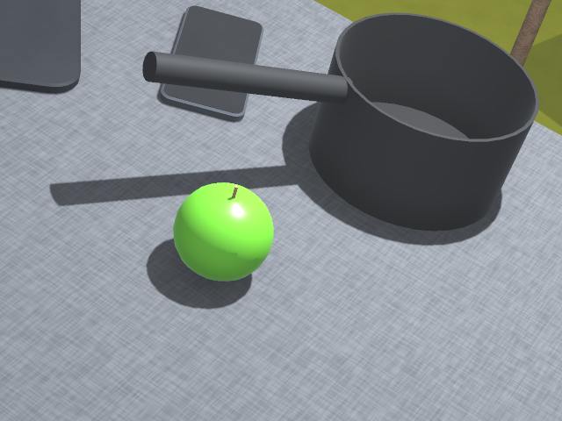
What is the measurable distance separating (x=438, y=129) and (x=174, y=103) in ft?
0.77

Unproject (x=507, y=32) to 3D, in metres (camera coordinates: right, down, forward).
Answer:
(0.468, -0.367, 2.944)

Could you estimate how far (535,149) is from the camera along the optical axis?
1.26 m

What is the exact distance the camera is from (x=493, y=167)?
1.12m

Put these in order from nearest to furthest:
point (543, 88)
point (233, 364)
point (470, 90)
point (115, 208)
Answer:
point (233, 364) < point (115, 208) < point (470, 90) < point (543, 88)

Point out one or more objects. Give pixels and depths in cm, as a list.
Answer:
- pot [411,88]: 124.7 cm

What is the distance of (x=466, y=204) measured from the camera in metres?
1.13

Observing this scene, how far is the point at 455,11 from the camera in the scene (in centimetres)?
295.7

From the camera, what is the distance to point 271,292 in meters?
1.04

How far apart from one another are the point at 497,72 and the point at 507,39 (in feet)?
5.77

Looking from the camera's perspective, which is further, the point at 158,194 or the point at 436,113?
the point at 436,113

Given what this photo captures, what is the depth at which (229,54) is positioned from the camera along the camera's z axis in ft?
4.09

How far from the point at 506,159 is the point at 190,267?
274 millimetres

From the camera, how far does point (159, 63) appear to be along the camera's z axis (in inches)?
39.81

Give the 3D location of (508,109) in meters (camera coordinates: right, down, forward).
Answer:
(0.191, -0.085, 1.196)

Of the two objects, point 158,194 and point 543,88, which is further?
point 543,88

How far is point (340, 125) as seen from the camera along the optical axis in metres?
1.12

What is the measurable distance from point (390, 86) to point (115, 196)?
0.29 m
